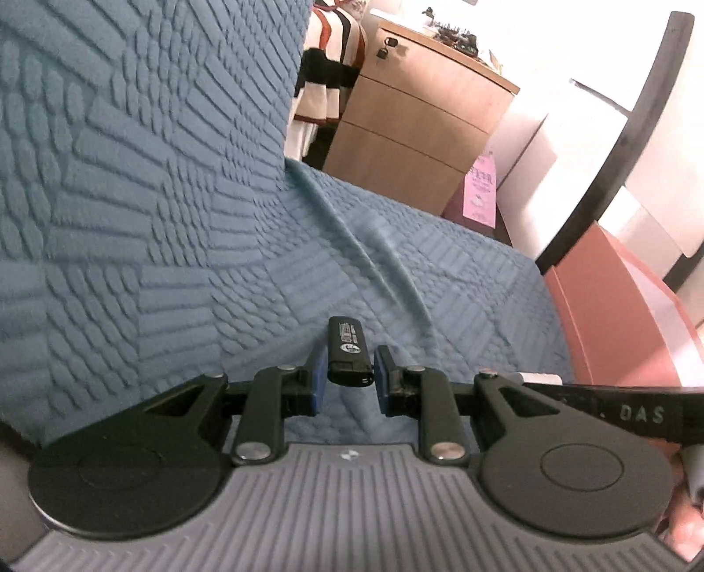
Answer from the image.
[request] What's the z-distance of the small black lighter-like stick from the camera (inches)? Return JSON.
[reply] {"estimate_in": 6.3}
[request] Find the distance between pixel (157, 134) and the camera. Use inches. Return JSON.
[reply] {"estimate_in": 5.2}
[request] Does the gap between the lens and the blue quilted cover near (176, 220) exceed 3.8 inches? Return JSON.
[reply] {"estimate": true}
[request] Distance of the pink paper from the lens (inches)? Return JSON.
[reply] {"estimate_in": 46.7}
